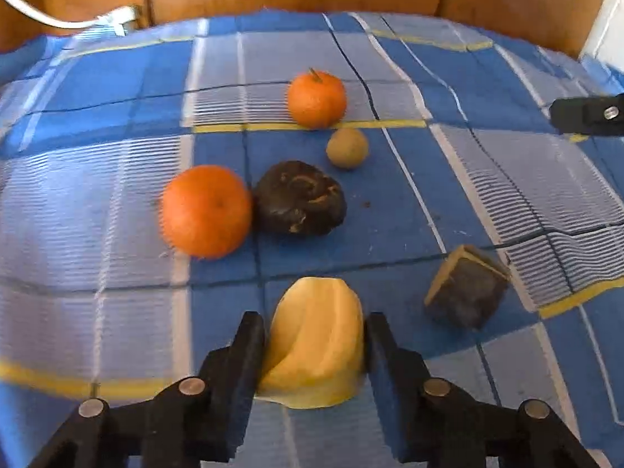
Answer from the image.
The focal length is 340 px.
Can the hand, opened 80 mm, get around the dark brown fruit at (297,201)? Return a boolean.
True
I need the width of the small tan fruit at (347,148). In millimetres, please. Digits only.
23
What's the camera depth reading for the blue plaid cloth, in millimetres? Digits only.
157
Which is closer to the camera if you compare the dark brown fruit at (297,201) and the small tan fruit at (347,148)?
dark brown fruit
